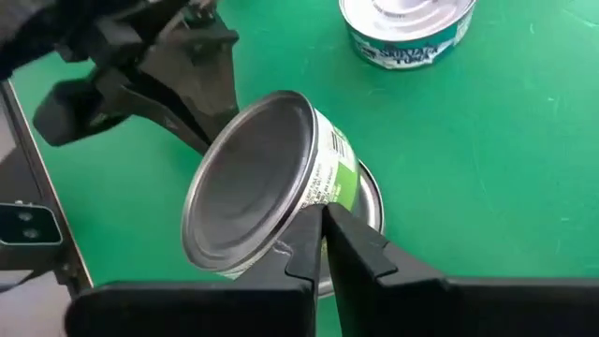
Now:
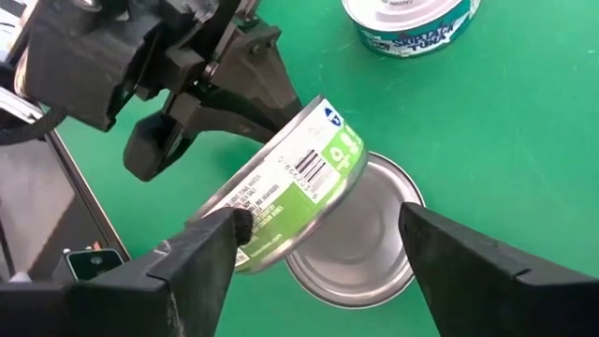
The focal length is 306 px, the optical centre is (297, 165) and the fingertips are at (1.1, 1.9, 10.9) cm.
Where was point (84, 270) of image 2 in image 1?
[11, 225]
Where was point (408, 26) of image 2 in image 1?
[397, 38]
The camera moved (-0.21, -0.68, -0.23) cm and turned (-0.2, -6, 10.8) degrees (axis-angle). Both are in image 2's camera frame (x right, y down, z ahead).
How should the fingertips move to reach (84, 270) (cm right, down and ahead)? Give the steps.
Match in image 1: (11, 225)
Lens distortion: small
With the camera's turn undone = (11, 225) rotated by (0.2, 6, -10.8) degrees = (80, 264)
Shift in y = 264 − 270 = -6 px, too small to triangulate
Depth ≈ 25.0 cm
Right of the camera ≈ -17.7 cm
Down from the camera ≈ 8.7 cm
From the fingertips = (right, down, depth) − fingertips = (-17.7, 8.7, 25.0) − (1.1, 1.9, 10.9) = (-18.8, 6.8, 14.1) cm
Between the fingers? no
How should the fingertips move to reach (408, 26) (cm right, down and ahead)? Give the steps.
Match in image 1: (397, 38)
Lens distortion: small
With the camera's turn undone = (397, 38) rotated by (0.2, 6, -10.8) degrees = (407, 12)
Shift in y = 12 − 26 = -14 px
Pixels from centre = 12 − 165 = -153 px
Depth = (focal length × move down − pixels from centre × move ahead) / shift = (306 × (-0.68) − (-153) × (-0.23)) / (-14) = (-208.08 − 35.19) / (-14) = -243.27 / (-14) = 17.4 cm
Right of the camera = (x − centre x) × depth / focal length = (408 − 297) × 17.4 / 306 = 6.3 cm
Down from the camera = (y − centre y) × depth / focal length = (26 − 165) × 17.4 / 306 = -7.9 cm
From the fingertips = (right, down, depth) − fingertips = (6.3, -7.9, 17.4) − (1.1, 1.9, 10.9) = (5.2, -9.8, 6.5) cm
Between the fingers? no
